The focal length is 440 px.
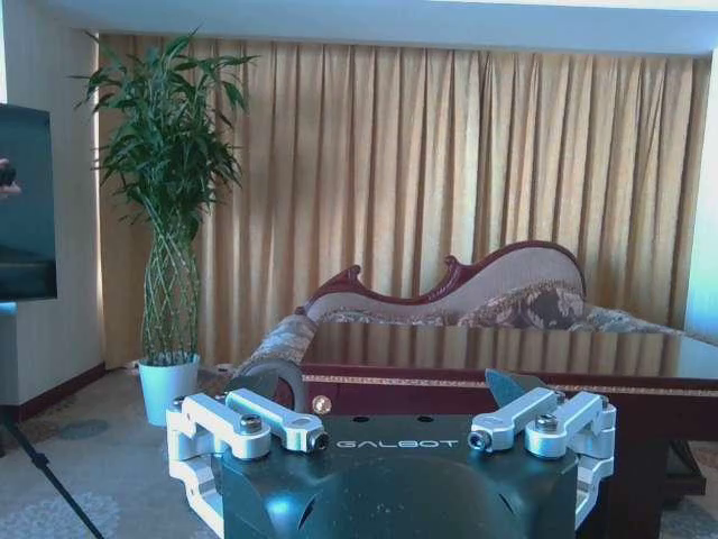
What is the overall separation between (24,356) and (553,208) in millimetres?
3425

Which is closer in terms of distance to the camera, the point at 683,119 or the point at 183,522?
the point at 183,522

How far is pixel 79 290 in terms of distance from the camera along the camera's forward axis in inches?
112.97

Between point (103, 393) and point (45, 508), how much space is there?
46.29 inches

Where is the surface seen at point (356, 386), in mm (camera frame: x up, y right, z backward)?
(-256, -11, -1014)

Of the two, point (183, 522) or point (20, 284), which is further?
point (20, 284)

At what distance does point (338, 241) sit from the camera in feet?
10.22

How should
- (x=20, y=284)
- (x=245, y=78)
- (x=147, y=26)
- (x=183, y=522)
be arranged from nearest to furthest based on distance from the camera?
(x=183, y=522)
(x=20, y=284)
(x=147, y=26)
(x=245, y=78)

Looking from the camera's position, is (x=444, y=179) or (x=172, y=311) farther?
(x=444, y=179)

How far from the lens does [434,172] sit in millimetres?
3047

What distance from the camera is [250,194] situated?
3.07 meters

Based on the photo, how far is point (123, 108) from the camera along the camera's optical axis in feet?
7.28

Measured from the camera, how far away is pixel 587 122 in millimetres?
3044

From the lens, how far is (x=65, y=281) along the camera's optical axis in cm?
272.7

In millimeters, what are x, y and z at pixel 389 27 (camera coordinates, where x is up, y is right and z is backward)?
(1426, 166, -2527)

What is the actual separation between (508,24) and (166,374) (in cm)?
266.7

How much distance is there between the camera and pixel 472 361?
1062 millimetres

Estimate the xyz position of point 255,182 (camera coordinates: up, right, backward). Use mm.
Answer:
(644, -733, -3061)

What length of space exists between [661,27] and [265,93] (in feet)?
7.76

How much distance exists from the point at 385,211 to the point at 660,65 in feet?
7.01

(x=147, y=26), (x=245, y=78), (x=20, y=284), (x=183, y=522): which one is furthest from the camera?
(x=245, y=78)

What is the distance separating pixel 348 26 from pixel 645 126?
7.080 feet

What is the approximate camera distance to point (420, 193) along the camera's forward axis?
10.169ft
